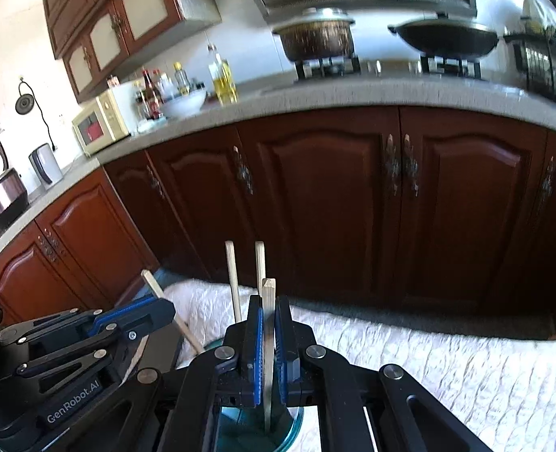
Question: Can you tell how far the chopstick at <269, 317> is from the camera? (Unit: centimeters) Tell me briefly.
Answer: The chopstick at <269, 317> is at a depth of 11.3 cm.

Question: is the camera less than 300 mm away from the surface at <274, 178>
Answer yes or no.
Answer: no

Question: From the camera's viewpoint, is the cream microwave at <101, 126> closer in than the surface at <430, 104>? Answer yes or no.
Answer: no

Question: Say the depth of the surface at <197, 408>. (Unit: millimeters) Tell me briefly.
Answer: The distance between the lens and the surface at <197, 408> is 51 mm.

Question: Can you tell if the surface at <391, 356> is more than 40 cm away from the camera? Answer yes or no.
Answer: no

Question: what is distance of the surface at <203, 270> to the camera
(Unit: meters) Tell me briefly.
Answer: The camera sees the surface at <203, 270> at a depth of 1.123 m.

